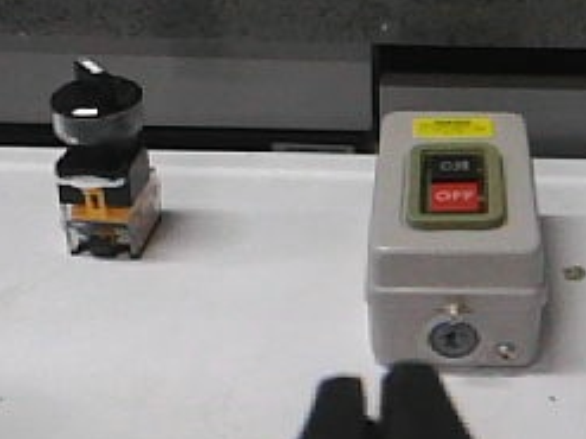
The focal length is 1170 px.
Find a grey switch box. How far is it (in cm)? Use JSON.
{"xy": [456, 288], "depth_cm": 38.2}
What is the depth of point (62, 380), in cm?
40.1
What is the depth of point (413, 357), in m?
0.40
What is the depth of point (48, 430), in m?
0.38
